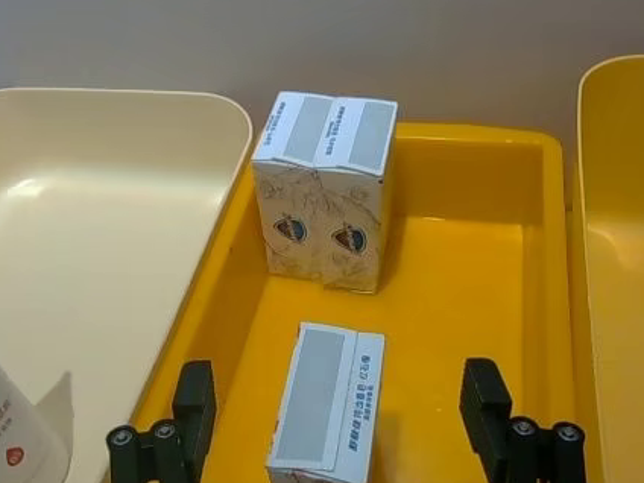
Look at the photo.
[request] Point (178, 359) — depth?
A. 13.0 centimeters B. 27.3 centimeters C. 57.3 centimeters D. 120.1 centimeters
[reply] B
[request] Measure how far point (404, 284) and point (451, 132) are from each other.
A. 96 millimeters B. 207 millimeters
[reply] A
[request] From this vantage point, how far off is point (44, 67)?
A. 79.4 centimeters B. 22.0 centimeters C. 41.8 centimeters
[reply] C
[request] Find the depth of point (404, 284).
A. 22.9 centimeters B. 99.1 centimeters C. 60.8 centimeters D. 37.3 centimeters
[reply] D
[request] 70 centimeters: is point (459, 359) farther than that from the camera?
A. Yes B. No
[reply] B
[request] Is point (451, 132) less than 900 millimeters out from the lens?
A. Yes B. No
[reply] A
